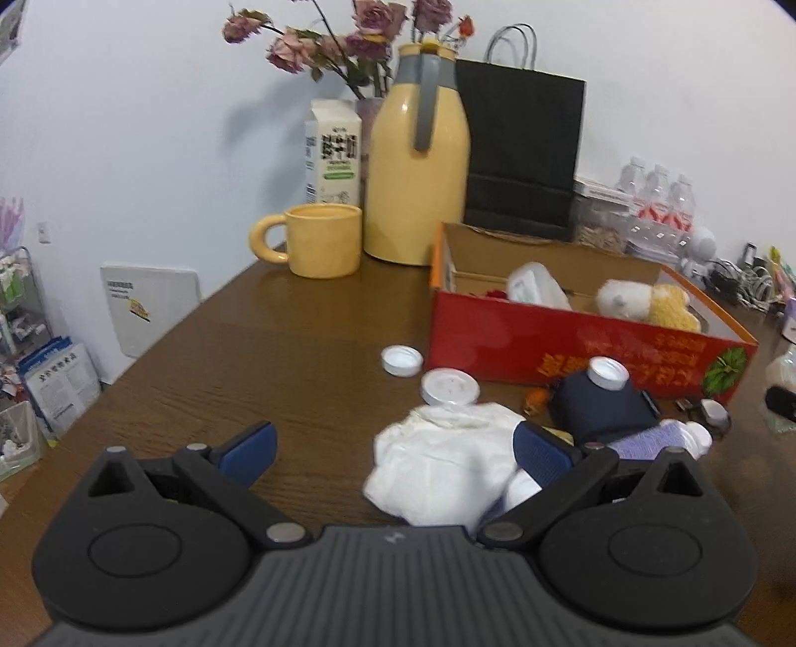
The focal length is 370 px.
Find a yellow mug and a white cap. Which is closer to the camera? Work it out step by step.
Yellow mug: pixel (324, 234), depth: about 41.0 cm
White cap: pixel (441, 385), depth: about 25.6 cm
Comparison: 25.6 < 41.0
Closer to the camera: white cap
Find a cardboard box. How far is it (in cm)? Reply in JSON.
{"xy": [498, 340], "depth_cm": 25.5}
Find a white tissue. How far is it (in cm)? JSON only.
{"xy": [446, 464], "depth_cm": 18.6}
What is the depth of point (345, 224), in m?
0.416
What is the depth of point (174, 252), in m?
0.826
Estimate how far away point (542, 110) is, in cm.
48.2
